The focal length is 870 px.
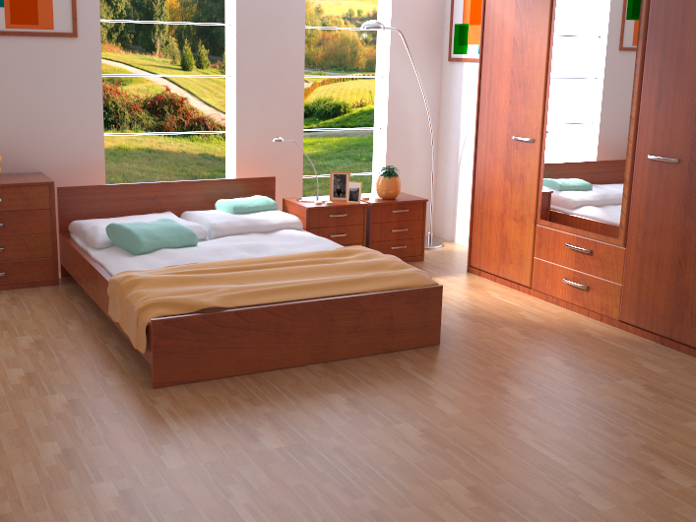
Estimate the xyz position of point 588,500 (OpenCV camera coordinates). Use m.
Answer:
(0.76, 0.76, 2.81)

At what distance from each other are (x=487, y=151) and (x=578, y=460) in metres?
2.71

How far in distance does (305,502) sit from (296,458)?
0.31m

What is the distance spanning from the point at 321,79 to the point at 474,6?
226cm

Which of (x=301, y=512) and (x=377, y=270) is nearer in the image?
(x=301, y=512)

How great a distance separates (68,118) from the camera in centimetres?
532

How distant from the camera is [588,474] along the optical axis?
2989mm

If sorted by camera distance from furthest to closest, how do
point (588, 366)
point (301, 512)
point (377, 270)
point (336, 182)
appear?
point (336, 182), point (377, 270), point (588, 366), point (301, 512)

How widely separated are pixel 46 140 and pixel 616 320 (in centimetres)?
348

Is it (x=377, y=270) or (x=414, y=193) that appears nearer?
(x=377, y=270)

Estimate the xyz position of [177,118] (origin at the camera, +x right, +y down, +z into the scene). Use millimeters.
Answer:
(-1532, -1280, 7771)

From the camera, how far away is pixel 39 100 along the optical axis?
17.1 feet

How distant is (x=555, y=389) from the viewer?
374cm

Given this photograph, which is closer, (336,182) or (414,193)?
(336,182)

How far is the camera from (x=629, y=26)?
435cm

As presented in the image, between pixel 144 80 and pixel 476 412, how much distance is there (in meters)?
5.17

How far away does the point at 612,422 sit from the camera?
343 cm

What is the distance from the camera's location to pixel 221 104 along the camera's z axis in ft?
25.9

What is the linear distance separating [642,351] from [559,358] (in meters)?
0.45

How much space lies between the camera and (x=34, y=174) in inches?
205

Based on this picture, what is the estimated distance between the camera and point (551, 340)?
4.38 metres

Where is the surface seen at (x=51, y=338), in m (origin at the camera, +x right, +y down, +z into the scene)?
(-1.43, 0.37, 4.17)

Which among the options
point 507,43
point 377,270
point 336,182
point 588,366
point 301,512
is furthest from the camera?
point 336,182
